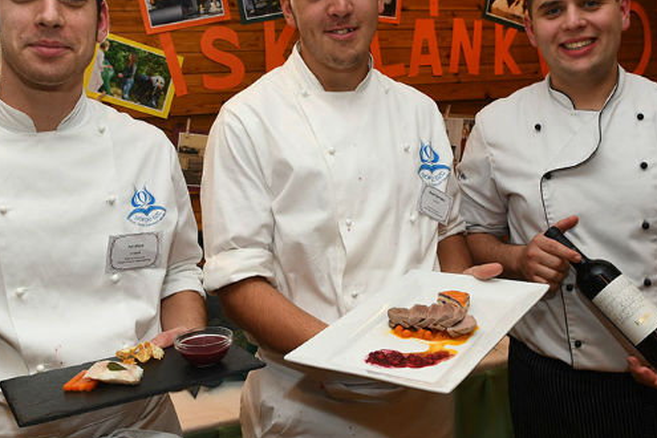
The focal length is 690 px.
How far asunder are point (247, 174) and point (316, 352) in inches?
19.0

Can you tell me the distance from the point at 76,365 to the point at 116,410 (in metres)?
0.22

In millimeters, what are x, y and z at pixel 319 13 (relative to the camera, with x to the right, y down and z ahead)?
(-22, -484, 1599)

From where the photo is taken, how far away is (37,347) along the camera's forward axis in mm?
1288

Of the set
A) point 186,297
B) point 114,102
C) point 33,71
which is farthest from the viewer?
point 114,102

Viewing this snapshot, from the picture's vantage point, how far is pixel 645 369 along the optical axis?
1593mm

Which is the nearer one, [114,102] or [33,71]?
[33,71]

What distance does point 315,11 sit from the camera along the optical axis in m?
1.61

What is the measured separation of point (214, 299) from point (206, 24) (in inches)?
46.6

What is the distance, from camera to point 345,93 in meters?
1.73

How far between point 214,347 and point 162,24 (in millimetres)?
1962

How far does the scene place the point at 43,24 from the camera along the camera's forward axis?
1252 millimetres

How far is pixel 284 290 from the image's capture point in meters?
1.66

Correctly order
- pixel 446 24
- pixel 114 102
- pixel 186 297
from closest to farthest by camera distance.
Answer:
pixel 186 297, pixel 114 102, pixel 446 24

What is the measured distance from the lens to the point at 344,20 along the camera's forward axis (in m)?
1.60

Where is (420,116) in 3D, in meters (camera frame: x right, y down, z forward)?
(0.24, -0.27, 1.81)

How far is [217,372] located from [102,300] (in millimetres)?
330

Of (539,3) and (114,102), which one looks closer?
(539,3)

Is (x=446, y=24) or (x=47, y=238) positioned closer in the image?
(x=47, y=238)

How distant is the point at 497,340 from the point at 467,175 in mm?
797

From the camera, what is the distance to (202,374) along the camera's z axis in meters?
1.20

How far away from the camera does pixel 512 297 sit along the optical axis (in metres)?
1.60

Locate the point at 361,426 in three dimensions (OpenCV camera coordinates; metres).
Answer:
(0.08, 0.48, 1.64)
